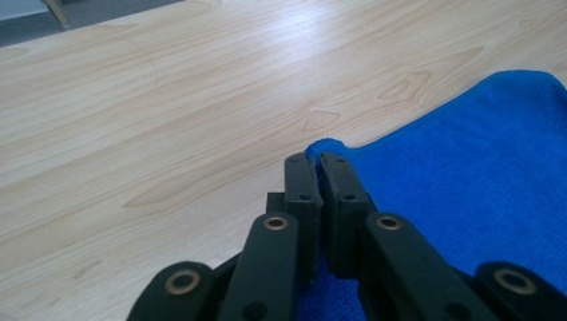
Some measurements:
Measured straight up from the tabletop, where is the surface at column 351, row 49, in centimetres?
0.0
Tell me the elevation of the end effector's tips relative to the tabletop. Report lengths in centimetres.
6.8
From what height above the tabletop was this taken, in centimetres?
16.8
